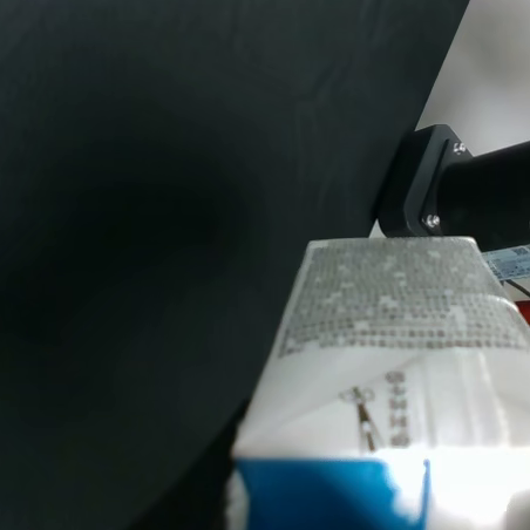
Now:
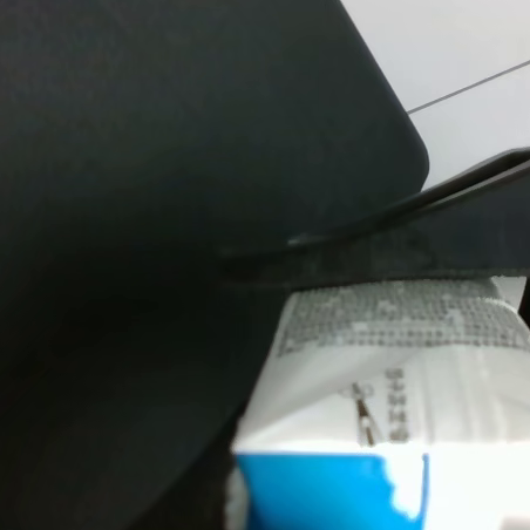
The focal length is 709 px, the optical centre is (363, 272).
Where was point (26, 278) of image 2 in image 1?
[63, 68]
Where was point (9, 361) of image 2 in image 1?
[59, 157]
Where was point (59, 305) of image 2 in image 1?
[101, 98]
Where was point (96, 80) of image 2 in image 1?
out of view
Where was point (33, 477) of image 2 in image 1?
[100, 272]
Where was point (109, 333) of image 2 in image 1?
[157, 128]
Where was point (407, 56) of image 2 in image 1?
out of view
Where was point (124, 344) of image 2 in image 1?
[174, 140]
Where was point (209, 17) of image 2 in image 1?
out of view
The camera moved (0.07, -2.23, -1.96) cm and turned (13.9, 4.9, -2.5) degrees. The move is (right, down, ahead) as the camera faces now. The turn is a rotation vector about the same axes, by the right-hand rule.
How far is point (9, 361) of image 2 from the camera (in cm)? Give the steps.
Match in image 1: (59, 157)
Lens distortion: too large to triangulate
Estimated depth ~ 33.2 cm
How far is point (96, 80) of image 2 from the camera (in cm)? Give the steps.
Match in image 1: out of view, so can't triangulate
Estimated depth ~ 39.8 cm
